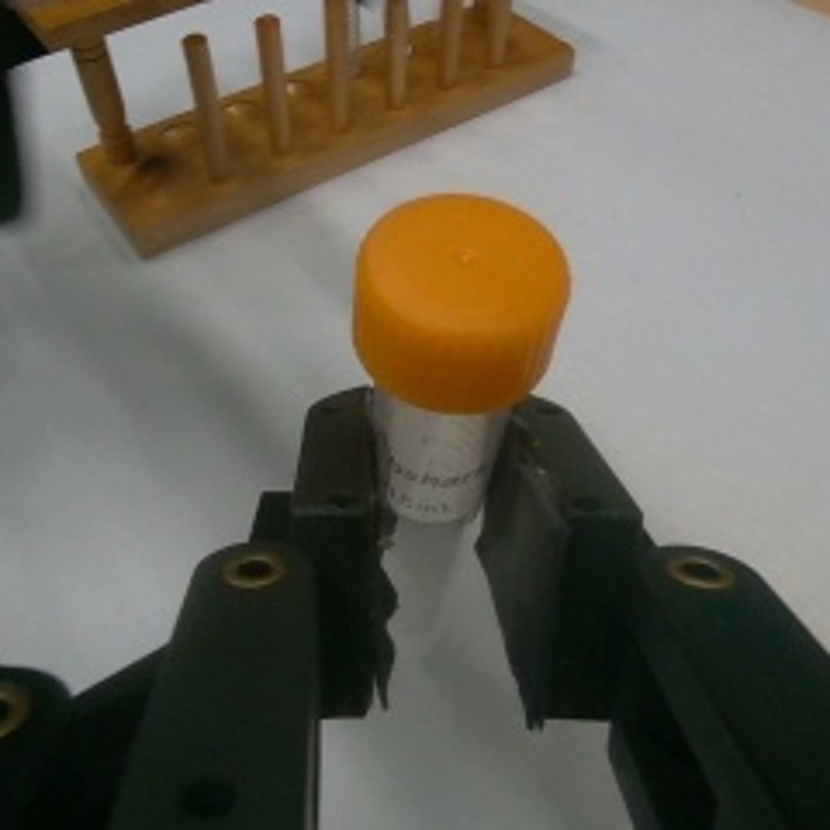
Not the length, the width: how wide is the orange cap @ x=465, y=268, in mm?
16 millimeters

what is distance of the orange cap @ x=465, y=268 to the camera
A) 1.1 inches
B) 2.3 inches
B

